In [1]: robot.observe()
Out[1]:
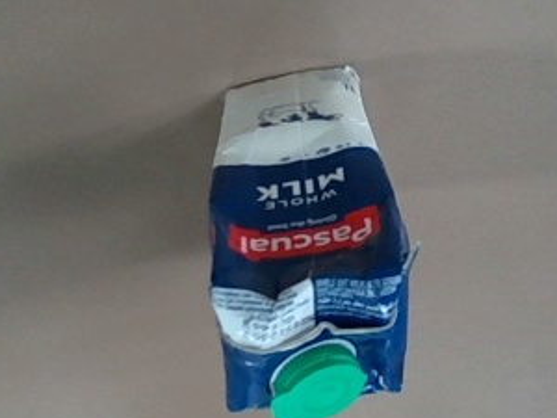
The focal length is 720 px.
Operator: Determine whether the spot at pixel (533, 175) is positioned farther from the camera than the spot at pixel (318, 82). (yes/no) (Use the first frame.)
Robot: Yes.
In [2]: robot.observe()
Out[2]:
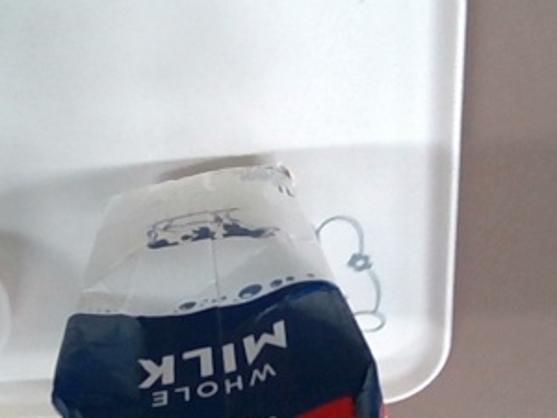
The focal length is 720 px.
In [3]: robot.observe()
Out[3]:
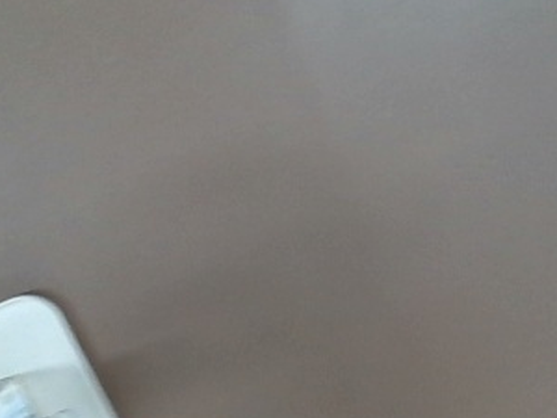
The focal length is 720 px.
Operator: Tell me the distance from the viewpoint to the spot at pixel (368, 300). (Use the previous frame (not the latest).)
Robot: 13.2 inches.
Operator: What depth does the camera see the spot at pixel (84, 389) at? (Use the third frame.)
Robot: 26.5 inches.
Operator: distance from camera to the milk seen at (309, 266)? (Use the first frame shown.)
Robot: 9.3 inches.
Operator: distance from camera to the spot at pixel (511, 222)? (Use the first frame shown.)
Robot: 17.7 inches.
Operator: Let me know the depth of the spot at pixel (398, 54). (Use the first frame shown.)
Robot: 15.6 inches.
